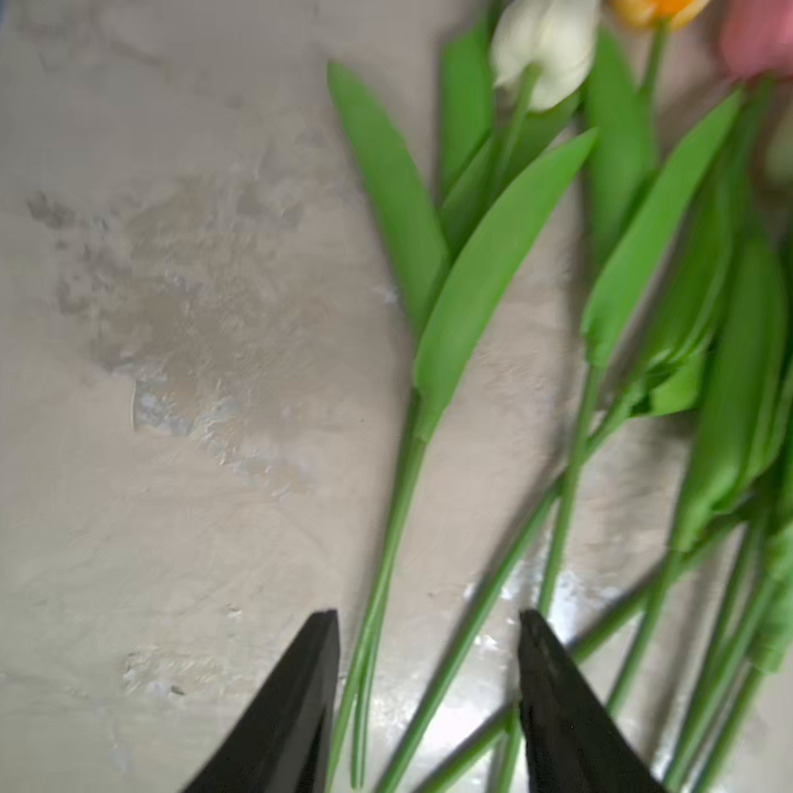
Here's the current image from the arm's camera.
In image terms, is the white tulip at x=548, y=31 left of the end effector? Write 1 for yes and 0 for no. 0
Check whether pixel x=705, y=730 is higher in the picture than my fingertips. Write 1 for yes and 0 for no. 0
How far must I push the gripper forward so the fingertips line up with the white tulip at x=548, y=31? roughly 111 mm
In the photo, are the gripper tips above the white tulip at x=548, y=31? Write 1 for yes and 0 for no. 0
